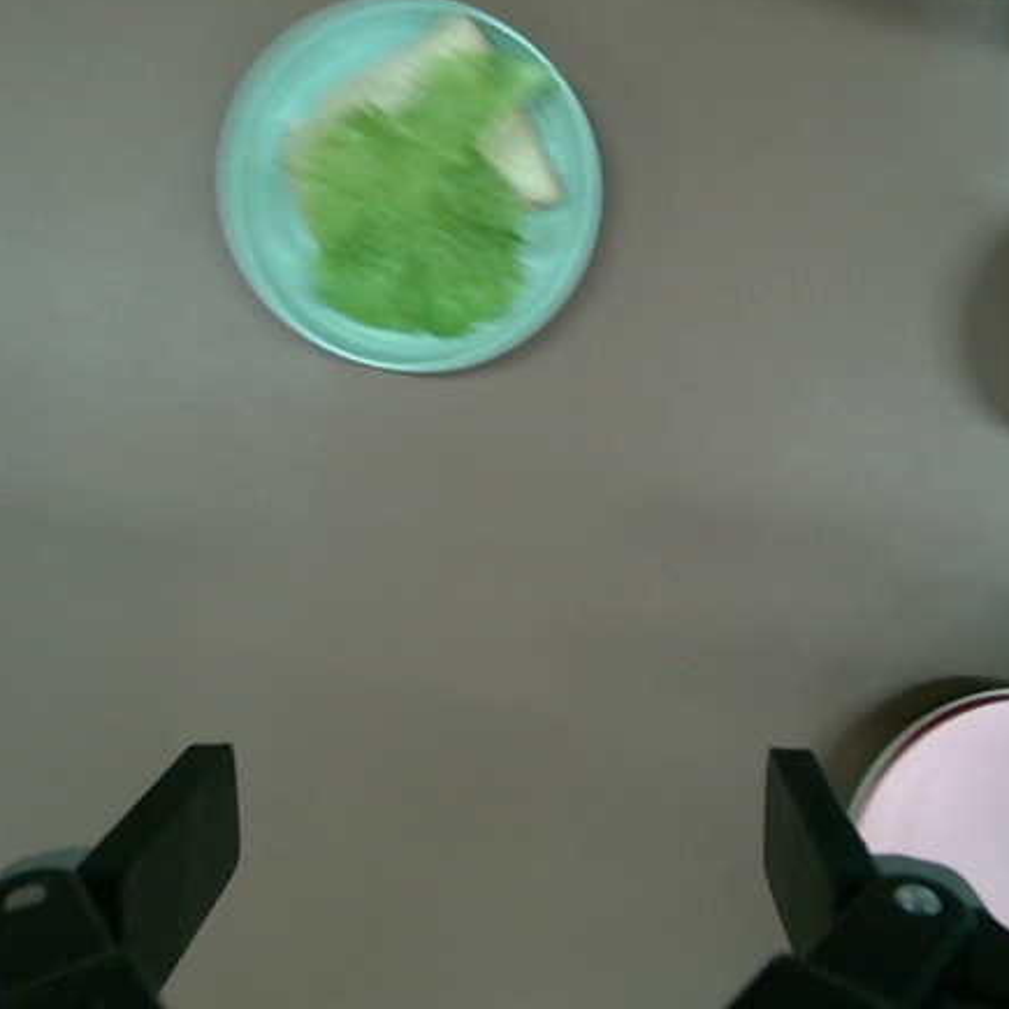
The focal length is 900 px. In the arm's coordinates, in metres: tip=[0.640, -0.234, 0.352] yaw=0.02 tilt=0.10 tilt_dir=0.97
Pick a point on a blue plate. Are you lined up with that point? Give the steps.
Blue plate: pixel (335, 45)
Where the gripper would land: (506, 566)
Offset right in the image ≈ -0.085 m
Offset up in the image ≈ 0.286 m
Image right, in the arm's axes = (cos(yaw), sin(yaw)) = (cos(0.02), sin(0.02)) = (1.000, 0.020)
Image up, in the arm's axes = (-sin(yaw), cos(yaw)) = (-0.020, 1.000)
Move = offset right · image right + offset up · image up = -0.085 · (1.000, 0.020) + 0.286 · (-0.020, 1.000) = (-0.091, 0.284) m
Target = tip + move = (0.640, -0.234) + (-0.091, 0.284) = (0.549, 0.050) m
Length of the move = √((-0.091)² + 0.284²) = 0.298 m
Lined up (within 0.02 m)? 0.298 ≥ 0.02, so no
